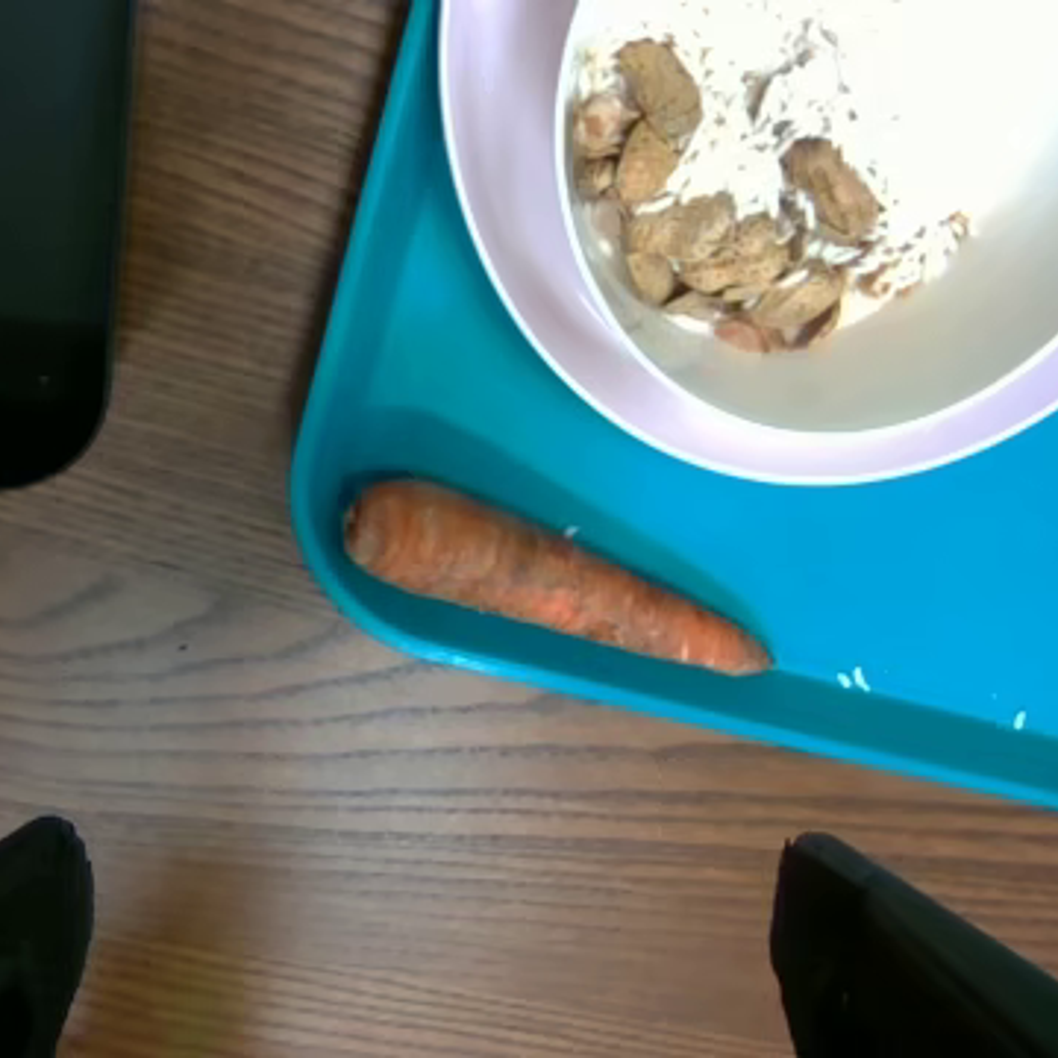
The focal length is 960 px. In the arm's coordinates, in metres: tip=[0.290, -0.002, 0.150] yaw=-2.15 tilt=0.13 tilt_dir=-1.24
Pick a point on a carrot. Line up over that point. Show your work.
Carrot: pixel (448, 548)
Where the gripper would land: (383, 450)
Gap right in the picture ≈ 0.015 m
Gap up in the picture ≈ -0.017 m
Picture right, in the arm's axes = (cos(yaw), sin(yaw)) = (cos(-2.15), sin(-2.15)) = (-0.547, -0.837)
Picture up, in the arm's axes = (-sin(yaw), cos(yaw)) = (0.837, -0.547)
Move = gap right × picture right + gap up × picture up = 0.015 × (-0.547, -0.837) + (-0.017) × (0.837, -0.547) = (-0.022, -0.003) m
Goal = tip + move = (0.290, -0.002) + (-0.022, -0.003) = (0.268, -0.005) m
Distance to move = √((-0.022)² + (-0.003)²) = 0.022 m
Lined up before the move (within 0.02 m)? 0.022 ≥ 0.02, so no
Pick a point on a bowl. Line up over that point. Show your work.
Bowl: pixel (859, 412)
Where the gripper would land: (383, 450)
Gap right in the picture ≈ 0.100 m
Gap up in the picture ≈ 0.019 m
Picture right, in the arm's axes = (cos(yaw), sin(yaw)) = (cos(-2.15), sin(-2.15)) = (-0.547, -0.837)
Picture up, in the arm's axes = (-sin(yaw), cos(yaw)) = (0.837, -0.547)
Move = gap right × picture right + gap up × picture up = 0.100 × (-0.547, -0.837) + 0.019 × (0.837, -0.547) = (-0.039, -0.094) m
Goal = tip + move = (0.290, -0.002) + (-0.039, -0.094) = (0.251, -0.096) m
Distance to move = √((-0.039)² + (-0.094)²) = 0.102 m
Lined up before the move (within 0.02 m)? 0.102 ≥ 0.02, so no
